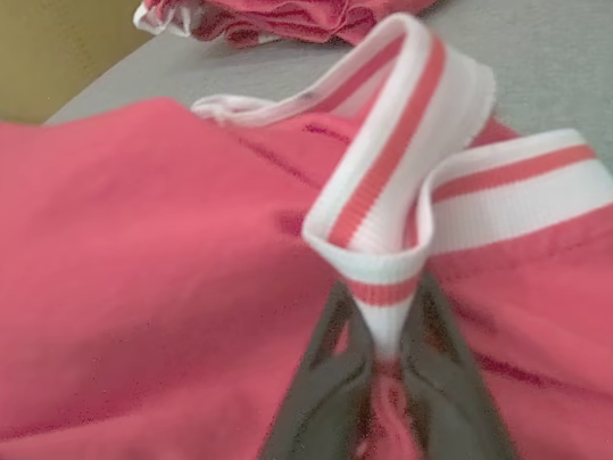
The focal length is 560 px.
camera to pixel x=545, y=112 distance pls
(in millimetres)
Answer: Approximately 230 mm.
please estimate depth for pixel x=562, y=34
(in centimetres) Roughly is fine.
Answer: Somewhere near 28 cm.
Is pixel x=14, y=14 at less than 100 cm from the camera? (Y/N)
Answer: Y
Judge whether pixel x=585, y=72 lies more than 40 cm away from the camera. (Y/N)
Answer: N
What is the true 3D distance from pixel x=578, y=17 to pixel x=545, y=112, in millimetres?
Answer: My estimate is 97 mm.
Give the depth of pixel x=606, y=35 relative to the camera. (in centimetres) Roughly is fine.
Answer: 27 cm from the camera.
